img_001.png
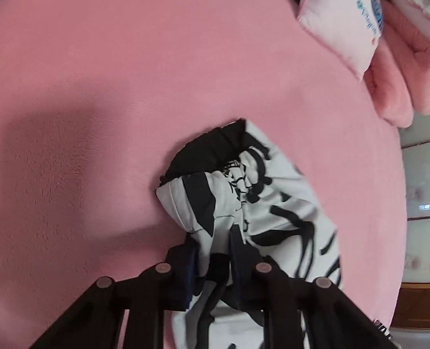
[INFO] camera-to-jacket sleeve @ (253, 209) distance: 13 cm
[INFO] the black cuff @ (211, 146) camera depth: 13 cm
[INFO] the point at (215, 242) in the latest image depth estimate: 11 cm
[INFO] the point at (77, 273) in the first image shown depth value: 9 cm
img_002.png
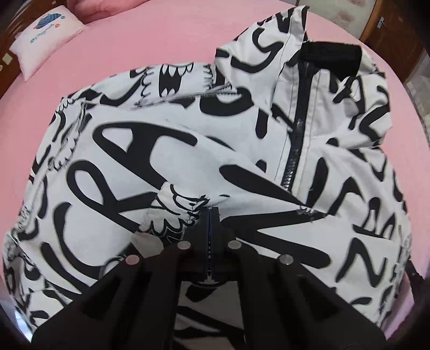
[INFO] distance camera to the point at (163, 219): 13 cm
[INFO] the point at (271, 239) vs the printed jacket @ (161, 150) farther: the printed jacket @ (161, 150)
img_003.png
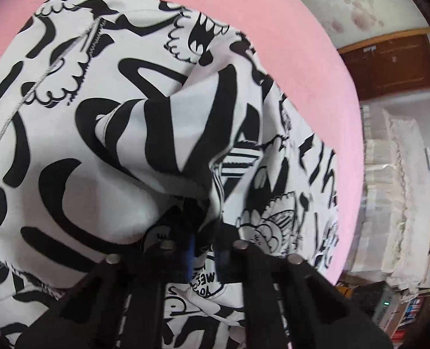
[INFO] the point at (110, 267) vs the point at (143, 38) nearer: the point at (110, 267)
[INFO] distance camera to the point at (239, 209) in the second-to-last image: 13 cm
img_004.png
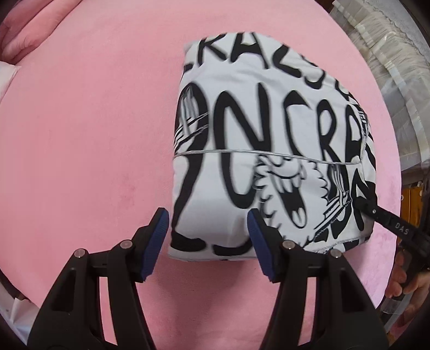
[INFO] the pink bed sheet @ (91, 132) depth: 22 cm
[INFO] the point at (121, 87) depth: 24 cm
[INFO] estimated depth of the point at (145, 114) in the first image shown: 13 cm
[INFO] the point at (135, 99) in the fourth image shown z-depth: 24 cm
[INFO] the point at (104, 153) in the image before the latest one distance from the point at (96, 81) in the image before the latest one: 6 cm
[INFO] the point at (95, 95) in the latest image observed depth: 23 cm
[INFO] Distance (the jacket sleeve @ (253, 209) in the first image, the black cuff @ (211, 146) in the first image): 5 cm
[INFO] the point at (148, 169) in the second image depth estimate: 14 cm
